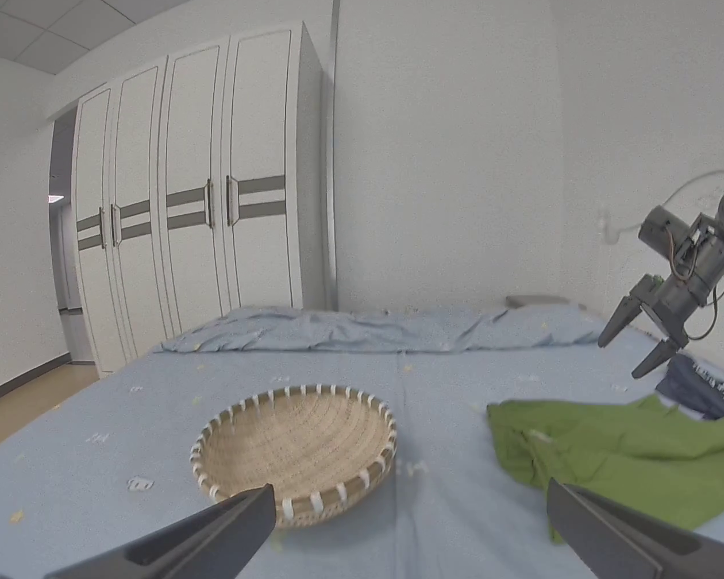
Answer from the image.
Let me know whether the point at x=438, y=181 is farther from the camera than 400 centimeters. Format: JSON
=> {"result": false}
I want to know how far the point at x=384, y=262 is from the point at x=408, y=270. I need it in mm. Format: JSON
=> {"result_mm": 159}
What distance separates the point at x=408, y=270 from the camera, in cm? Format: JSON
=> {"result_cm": 192.2}
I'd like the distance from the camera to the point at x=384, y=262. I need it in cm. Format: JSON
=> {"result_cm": 193.2}
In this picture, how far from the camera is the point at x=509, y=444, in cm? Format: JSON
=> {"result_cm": 34.8}
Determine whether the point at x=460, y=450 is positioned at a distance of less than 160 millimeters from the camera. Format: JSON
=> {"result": false}
